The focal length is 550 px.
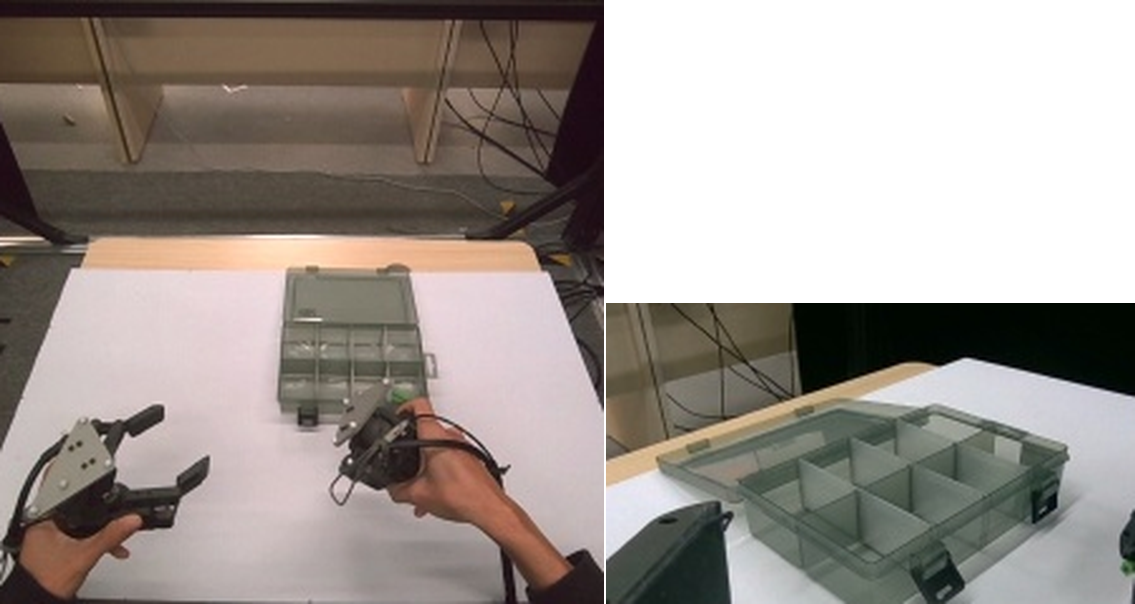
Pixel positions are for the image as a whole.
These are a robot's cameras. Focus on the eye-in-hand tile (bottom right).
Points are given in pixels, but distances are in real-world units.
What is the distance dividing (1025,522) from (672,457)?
28.9 centimetres

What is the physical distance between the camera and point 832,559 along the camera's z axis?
0.932 ft

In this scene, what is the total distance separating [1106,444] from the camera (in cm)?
48.7

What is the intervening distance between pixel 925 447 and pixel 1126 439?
0.213m

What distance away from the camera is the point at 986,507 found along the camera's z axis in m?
0.324

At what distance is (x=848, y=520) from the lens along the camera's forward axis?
0.335 m

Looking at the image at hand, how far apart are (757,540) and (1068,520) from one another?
0.215 meters

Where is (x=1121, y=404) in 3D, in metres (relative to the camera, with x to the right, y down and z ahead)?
(0.271, -0.053, 0.582)

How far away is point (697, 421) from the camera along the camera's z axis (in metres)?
1.517

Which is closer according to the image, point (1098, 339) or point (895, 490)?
point (895, 490)

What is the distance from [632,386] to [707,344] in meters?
0.207

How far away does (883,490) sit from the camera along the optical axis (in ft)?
1.161

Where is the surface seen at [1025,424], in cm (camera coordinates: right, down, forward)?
(15.3, -2.8, 53.4)

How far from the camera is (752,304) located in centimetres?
137.2

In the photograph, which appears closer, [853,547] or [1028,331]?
[853,547]

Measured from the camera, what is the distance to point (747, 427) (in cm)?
51.1

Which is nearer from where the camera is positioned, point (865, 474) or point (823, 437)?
point (865, 474)
